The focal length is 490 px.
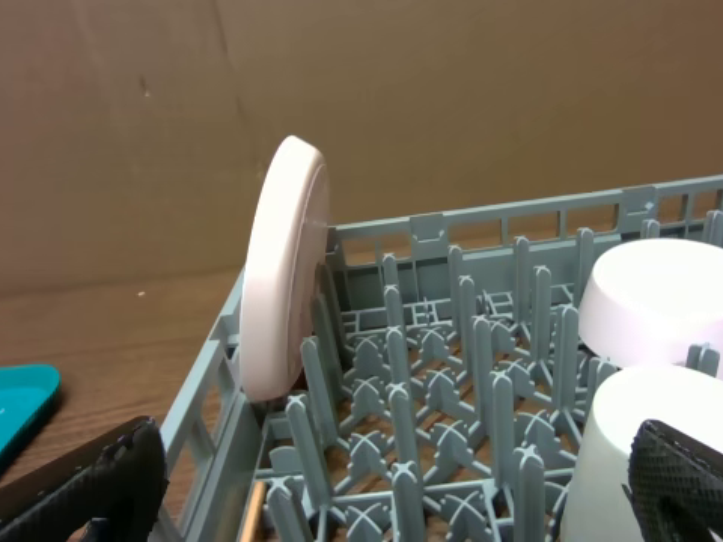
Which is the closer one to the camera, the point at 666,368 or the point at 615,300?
the point at 666,368

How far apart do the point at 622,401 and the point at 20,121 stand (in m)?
0.670

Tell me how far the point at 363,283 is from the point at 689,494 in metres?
0.387

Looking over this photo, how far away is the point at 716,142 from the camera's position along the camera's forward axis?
55.1 centimetres

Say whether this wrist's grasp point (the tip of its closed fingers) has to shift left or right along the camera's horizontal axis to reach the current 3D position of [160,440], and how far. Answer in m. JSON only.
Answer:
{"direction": "left", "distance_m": 0.046}

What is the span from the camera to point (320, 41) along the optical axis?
1.733 feet

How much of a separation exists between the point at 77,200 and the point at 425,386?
507 millimetres

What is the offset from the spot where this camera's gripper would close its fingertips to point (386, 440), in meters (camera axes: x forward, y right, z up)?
(0.219, 0.010, -0.074)

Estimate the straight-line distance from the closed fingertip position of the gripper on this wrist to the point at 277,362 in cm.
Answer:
19.7

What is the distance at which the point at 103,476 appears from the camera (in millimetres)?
80

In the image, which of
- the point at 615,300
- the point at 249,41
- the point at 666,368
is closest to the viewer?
the point at 666,368

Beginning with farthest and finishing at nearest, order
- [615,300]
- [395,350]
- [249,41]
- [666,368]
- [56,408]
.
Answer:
[249,41] → [56,408] → [395,350] → [615,300] → [666,368]

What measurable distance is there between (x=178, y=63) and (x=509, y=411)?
505 mm

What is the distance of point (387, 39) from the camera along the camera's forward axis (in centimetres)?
52.4

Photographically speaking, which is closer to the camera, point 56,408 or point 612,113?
point 56,408

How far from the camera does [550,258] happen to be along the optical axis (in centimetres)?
43.1

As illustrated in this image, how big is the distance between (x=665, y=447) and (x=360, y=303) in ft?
1.270

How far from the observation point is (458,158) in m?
0.575

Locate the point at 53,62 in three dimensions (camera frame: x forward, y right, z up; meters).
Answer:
(0.551, -0.334, 0.227)

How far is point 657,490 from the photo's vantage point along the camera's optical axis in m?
0.083

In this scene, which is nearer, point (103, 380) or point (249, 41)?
point (103, 380)

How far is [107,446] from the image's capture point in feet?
0.272

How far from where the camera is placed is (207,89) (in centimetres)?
55.5

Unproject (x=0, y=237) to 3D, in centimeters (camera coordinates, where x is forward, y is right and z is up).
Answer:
(64.9, -45.7, 4.3)

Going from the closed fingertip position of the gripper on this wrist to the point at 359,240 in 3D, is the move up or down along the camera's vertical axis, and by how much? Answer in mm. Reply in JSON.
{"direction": "up", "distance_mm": 62}

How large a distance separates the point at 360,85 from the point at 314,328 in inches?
12.66

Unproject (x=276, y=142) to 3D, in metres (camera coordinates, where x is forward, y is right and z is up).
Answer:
(0.577, -0.098, 0.150)
